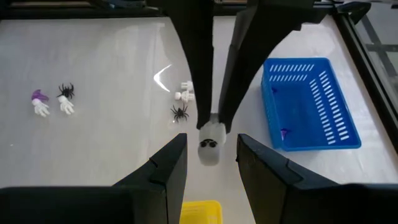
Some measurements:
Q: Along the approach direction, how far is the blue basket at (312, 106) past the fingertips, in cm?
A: The axial distance from the jaws to the blue basket at (312, 106) is 24.0 cm.
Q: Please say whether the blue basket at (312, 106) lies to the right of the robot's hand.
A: Yep
